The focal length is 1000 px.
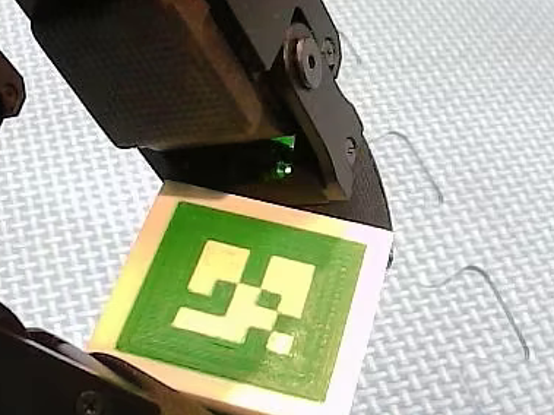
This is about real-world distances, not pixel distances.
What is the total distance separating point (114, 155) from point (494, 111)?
4.70 inches

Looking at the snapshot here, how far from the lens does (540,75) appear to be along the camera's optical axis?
32.6 centimetres

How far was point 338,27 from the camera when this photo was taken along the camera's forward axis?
1.099 ft

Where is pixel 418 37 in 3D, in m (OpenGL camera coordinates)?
(0.049, 0.059, -0.335)

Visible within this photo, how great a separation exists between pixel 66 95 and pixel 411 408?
0.471 feet

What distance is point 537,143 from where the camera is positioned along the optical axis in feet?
0.973

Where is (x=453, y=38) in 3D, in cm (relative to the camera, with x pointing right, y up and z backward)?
(6.2, 5.9, -33.7)

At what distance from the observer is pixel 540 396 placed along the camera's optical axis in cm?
22.4

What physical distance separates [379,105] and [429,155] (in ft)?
0.085

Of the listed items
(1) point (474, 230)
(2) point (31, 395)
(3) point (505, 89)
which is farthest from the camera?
(3) point (505, 89)

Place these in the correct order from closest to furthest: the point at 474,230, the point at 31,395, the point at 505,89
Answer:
the point at 31,395
the point at 474,230
the point at 505,89

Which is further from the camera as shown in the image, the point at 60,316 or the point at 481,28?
the point at 481,28

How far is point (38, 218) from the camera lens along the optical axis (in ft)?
0.837

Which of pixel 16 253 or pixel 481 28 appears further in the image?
pixel 481 28

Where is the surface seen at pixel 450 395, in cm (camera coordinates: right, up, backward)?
(4.0, -4.3, -22.3)

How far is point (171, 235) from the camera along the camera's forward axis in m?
0.142

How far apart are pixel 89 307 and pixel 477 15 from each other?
192mm

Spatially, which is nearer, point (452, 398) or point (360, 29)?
point (452, 398)

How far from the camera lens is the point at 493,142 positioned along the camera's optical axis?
0.295 metres

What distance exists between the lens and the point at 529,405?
222 mm

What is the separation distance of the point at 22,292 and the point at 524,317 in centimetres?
12.4

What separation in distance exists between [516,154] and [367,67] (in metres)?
0.058

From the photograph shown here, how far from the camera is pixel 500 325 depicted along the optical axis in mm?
240
